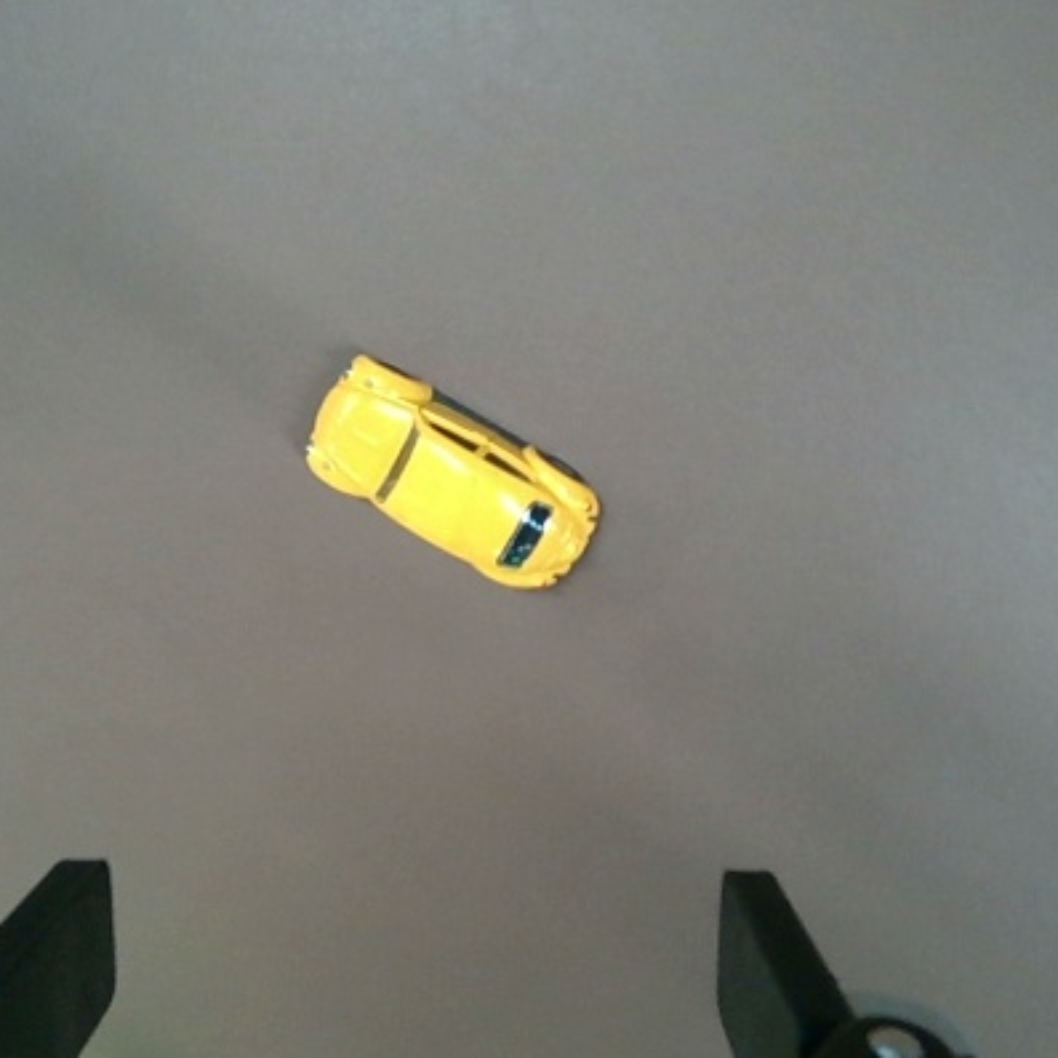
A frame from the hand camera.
the yellow beetle car seen at (x=395, y=443) aperture needed: 1.9 in
the yellow beetle car seen at (x=395, y=443) length estimate: 4.2 in
distance camera to the yellow beetle car seen at (x=395, y=443): 14.1 in
